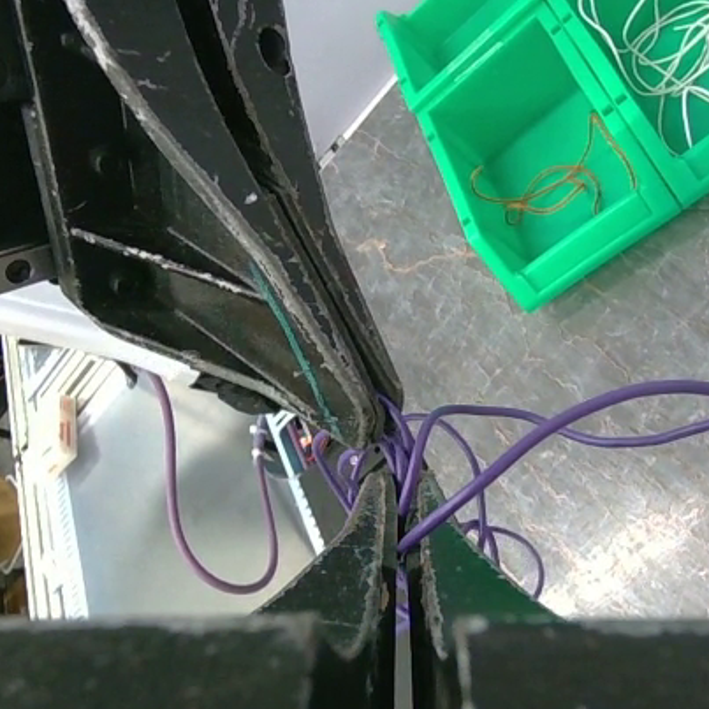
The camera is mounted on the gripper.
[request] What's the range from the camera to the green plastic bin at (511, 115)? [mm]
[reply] ~540 mm
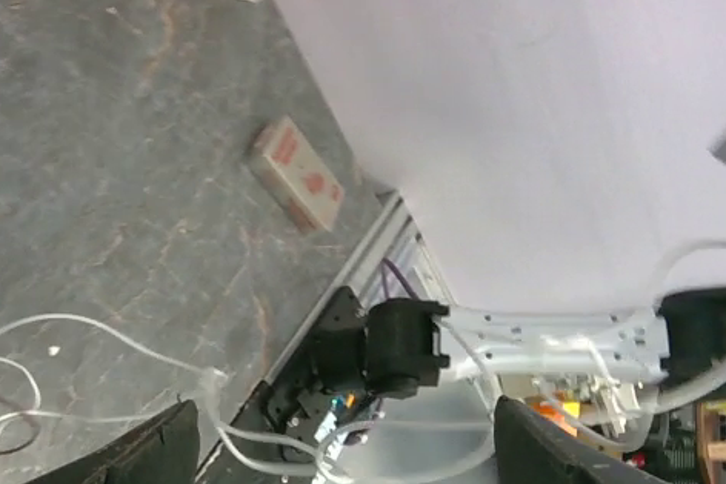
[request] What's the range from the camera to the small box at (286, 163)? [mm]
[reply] ~603 mm
